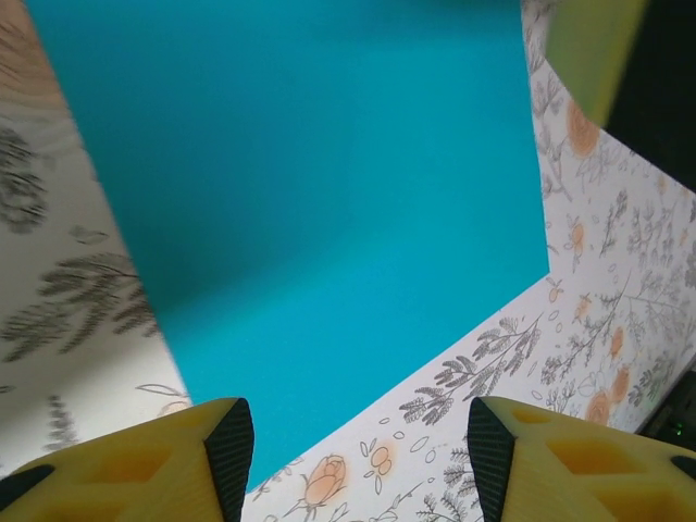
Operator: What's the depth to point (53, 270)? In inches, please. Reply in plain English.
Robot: The distance from the camera to point (53, 270) is 3.9 inches.
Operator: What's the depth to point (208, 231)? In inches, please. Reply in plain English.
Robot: The distance from the camera to point (208, 231) is 4.8 inches.
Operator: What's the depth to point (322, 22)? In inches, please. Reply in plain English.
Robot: The distance from the camera to point (322, 22) is 5.4 inches.
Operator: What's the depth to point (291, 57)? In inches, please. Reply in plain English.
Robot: The distance from the camera to point (291, 57) is 5.2 inches.
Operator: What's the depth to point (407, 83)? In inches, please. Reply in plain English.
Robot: The distance from the camera to point (407, 83) is 6.3 inches.
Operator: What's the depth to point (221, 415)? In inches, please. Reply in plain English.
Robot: The distance from the camera to point (221, 415) is 3.1 inches.
